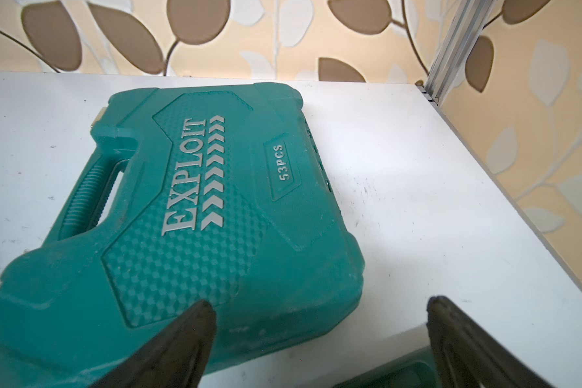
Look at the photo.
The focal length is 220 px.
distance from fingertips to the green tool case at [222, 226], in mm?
83

